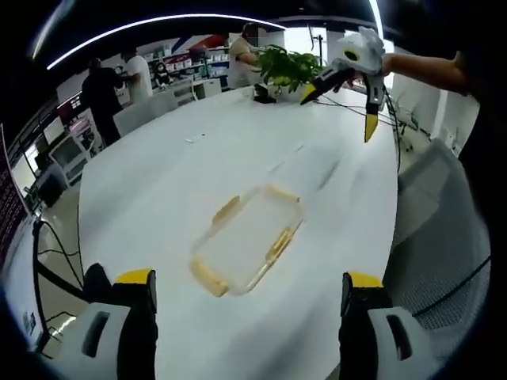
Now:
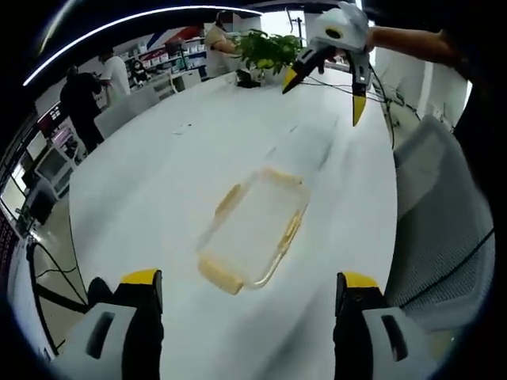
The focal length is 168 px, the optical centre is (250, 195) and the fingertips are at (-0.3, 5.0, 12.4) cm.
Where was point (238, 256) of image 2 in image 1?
[228, 263]
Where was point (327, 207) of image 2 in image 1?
[321, 226]
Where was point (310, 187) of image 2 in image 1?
[306, 205]
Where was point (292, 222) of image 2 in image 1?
[282, 236]
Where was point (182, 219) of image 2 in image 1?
[183, 223]
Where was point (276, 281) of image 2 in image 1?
[262, 290]
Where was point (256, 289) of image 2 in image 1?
[240, 295]
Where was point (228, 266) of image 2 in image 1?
[217, 270]
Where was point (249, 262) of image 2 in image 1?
[238, 269]
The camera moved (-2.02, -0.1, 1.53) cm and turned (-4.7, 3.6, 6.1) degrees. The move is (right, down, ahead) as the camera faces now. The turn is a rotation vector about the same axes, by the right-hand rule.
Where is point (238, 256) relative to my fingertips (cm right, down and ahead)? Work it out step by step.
Same point in image 1: (228, 263)
Lens distortion: too large to triangulate
Depth ≈ 21.1 cm
Right of the camera ≈ -1.6 cm
Down from the camera ≈ 8.0 cm
From the fingertips = (right, down, depth) − fingertips = (-1.6, 8.0, 21.1) − (-0.3, 5.0, 12.4) = (-1.3, 3.0, 8.7) cm
Would closing now pinch that exact spot? no
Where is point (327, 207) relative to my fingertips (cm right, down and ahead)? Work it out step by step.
Same point in image 1: (321, 226)
Lens distortion: small
Corrected for the turn = (321, 226) rotated by (4.7, -3.6, -6.1) degrees = (310, 205)
Shift in x = 310 − 327 = -17 px
Pixels from centre = 310 − 250 = 60 px
Depth = (focal length × move right − pixels from centre × move ahead) ÷ shift = (168 × (-2.02) − 60 × 1.53) ÷ (-17) = (-339.36 − 91.8) ÷ (-17) = -431.16 ÷ (-17) = 25.4 cm
Right of the camera ≈ 12.5 cm
Down from the camera ≈ 2.0 cm
From the fingertips = (right, down, depth) − fingertips = (12.5, 2.0, 25.4) − (-0.3, 5.0, 12.4) = (12.8, -3.0, 13.0) cm
Would closing now pinch that exact spot? no
